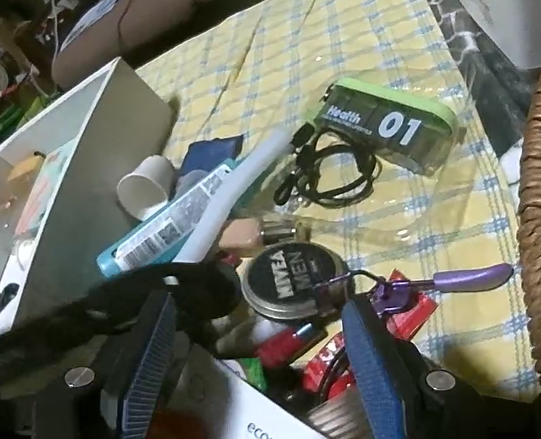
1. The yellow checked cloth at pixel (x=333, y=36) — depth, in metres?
0.371
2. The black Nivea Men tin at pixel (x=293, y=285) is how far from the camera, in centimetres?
22.5
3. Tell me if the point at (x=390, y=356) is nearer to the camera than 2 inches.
no
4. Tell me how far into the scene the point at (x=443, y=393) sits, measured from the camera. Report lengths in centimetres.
7.3
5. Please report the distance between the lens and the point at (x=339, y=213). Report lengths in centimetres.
26.3
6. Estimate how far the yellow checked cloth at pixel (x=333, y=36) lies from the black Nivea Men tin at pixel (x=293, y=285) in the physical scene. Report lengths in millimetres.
268
